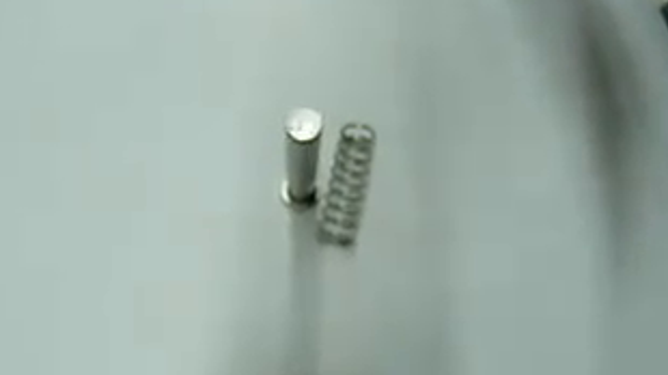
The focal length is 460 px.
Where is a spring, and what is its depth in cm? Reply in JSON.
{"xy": [341, 210], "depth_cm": 18.7}
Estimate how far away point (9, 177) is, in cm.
20.2
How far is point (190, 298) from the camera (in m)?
0.178
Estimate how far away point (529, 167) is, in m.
0.196
